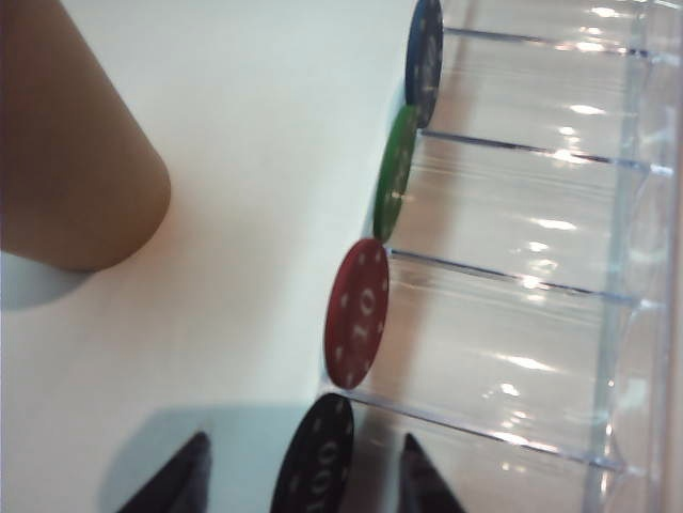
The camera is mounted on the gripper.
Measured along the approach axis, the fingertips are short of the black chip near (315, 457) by 5mm.
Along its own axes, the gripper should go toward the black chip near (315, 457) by 2mm to the right and 8mm down.
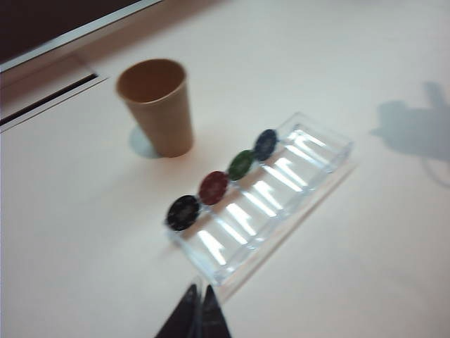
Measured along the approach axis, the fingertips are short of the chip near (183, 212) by 181mm.
